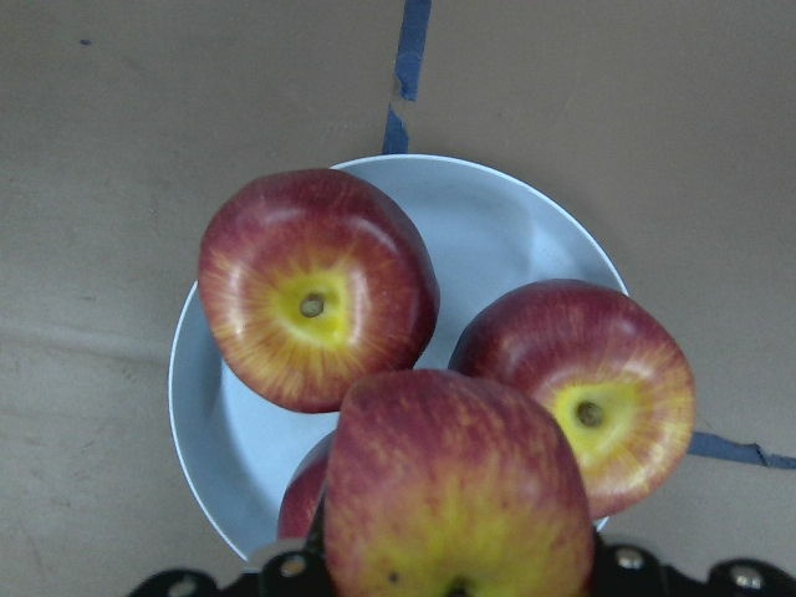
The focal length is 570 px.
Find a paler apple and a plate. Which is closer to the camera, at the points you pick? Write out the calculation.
Paler apple: at (457, 496), depth ≈ 10.6 cm
Plate: at (495, 235), depth ≈ 22.5 cm
Depths: 10.6 < 22.5
Answer: paler apple
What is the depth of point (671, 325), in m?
0.23
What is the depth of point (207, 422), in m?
0.23
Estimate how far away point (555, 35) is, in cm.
22.1
